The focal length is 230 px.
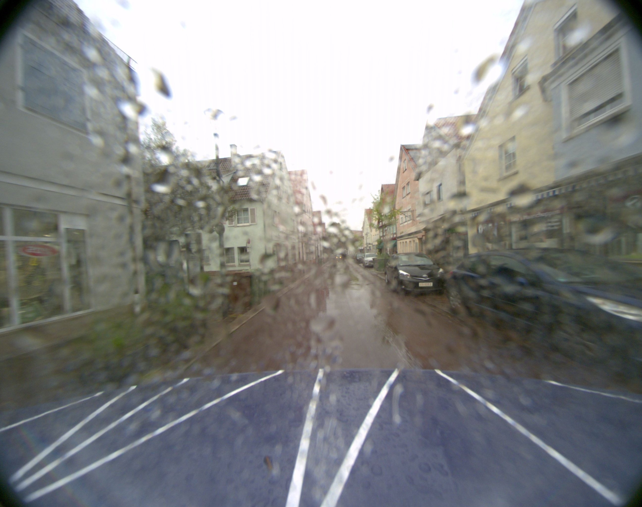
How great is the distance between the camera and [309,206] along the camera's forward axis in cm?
3641

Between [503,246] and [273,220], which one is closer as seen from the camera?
[503,246]

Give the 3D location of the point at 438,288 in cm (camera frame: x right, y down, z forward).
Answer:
(376, 104, 731)

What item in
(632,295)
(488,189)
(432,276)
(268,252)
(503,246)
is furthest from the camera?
(268,252)

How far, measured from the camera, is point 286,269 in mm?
21530

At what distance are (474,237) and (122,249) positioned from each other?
1498cm

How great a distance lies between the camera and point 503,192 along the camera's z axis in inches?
394

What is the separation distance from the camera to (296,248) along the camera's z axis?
2563 centimetres

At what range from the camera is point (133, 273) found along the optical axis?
5772 millimetres

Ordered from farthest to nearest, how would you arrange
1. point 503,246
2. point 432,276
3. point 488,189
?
point 488,189 → point 503,246 → point 432,276

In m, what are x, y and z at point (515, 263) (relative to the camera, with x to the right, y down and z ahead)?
(3.41, 0.13, 3.98)

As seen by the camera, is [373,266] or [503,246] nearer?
[503,246]

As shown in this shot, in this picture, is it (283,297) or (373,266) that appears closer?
(283,297)

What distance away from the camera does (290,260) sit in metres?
23.1

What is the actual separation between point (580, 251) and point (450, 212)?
8340mm

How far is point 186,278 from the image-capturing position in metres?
9.22

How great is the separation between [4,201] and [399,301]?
910cm

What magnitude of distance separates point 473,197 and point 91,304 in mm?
15734

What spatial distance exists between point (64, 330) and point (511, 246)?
1439 centimetres

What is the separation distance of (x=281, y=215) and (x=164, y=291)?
12966mm

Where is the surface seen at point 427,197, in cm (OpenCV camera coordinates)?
(889, -494, 1910)

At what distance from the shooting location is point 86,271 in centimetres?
608

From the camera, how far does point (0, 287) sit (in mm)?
4213
